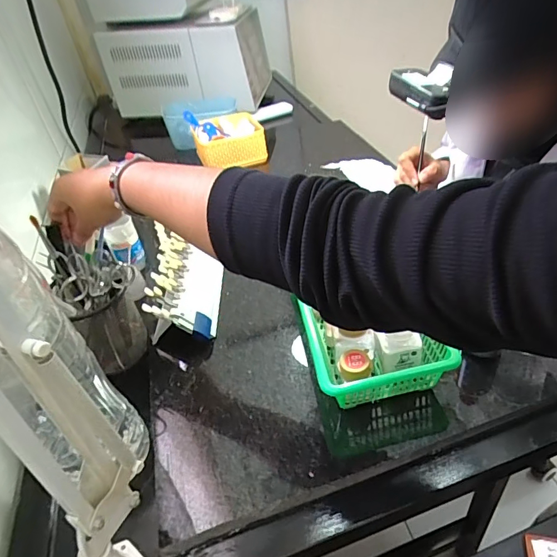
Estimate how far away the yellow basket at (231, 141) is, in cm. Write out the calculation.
Opposite edges: (193, 140), (266, 140)
Physical span ~ 15.3 cm
Apparent span = 266 - 193 = 73 px
Focal length ~ 430 px
Depth = focal length * physical span / apparent span = 430 * 15.3 / 73 = 90.1 cm
